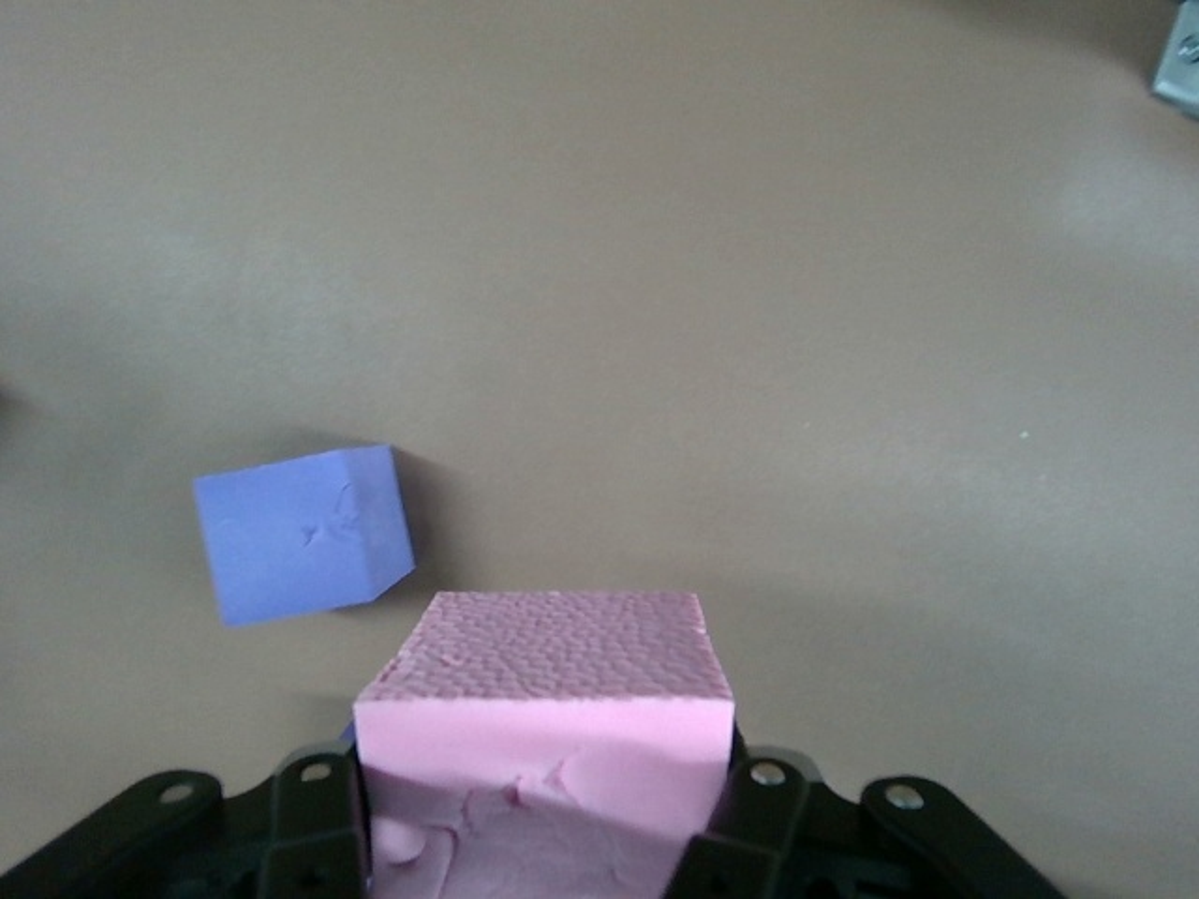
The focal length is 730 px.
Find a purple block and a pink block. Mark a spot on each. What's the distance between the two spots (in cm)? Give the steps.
Purple block: pixel (306, 534), depth ≈ 27.7 cm
Pink block: pixel (542, 695), depth ≈ 11.2 cm
Offset across the image ≈ 10.5 cm
Depth offset = 27.7 − 11.2 = 16.5 cm
Distance = √(offset across the image² + depth offset²) = √(10.5² + 16.5²) = 19.6 cm
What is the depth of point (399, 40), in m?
0.324
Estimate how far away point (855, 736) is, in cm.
34.3
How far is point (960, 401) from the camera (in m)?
0.333
